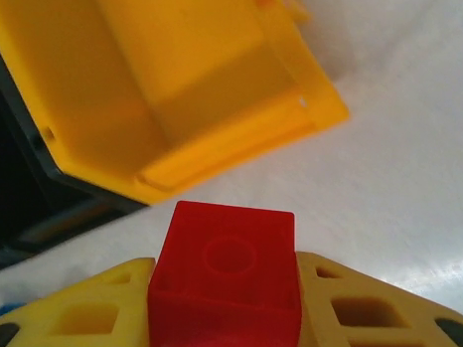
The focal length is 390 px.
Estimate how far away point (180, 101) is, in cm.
23.5
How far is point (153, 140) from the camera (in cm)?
23.2
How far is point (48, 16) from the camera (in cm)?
20.0
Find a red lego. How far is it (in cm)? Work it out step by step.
Position in the image: (224, 275)
Edges: (149, 285), (298, 285)
Span in the image = 298 − 149 = 149 px
Real span ≈ 2.8 cm
Depth = focal length × real span ÷ span in the image = 390 × 2.8 ÷ 149 = 7.3 cm
